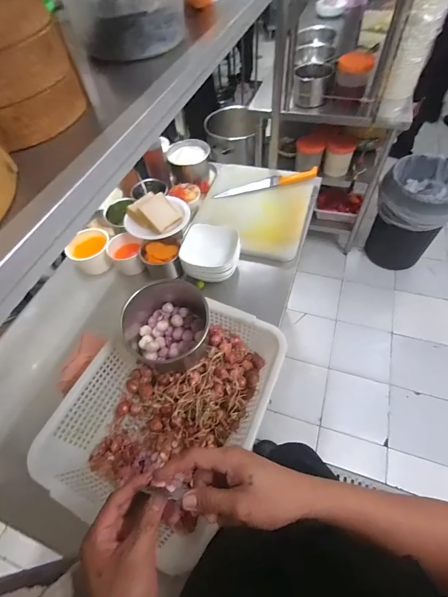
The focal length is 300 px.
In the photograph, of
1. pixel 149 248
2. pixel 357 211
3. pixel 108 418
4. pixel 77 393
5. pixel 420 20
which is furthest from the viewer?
pixel 357 211

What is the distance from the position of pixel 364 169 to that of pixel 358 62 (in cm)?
44.7

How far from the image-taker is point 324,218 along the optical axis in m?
1.872

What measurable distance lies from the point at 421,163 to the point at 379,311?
0.798m

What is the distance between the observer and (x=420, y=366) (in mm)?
1643

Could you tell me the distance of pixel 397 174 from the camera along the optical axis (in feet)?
4.871

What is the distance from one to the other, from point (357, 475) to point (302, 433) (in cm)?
26.8

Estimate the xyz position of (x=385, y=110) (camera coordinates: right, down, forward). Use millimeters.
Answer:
(629, -737, 1166)

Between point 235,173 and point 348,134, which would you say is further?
point 348,134

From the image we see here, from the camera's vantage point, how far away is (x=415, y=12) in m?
0.935

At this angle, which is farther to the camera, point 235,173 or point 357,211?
point 357,211

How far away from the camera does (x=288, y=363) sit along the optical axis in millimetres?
1645

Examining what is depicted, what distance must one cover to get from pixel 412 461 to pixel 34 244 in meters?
1.598

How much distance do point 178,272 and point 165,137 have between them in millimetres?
531

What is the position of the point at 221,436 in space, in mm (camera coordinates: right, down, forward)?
(-5, 273, 593)

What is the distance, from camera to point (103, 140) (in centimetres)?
24.0

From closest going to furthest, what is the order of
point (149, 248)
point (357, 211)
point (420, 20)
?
point (149, 248), point (420, 20), point (357, 211)

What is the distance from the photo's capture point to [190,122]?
2.323 meters

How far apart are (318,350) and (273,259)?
0.908m

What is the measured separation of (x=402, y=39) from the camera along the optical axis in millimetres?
1002

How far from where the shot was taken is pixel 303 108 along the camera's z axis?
134.6cm

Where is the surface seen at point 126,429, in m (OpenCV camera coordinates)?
(-0.210, 0.283, 0.644)
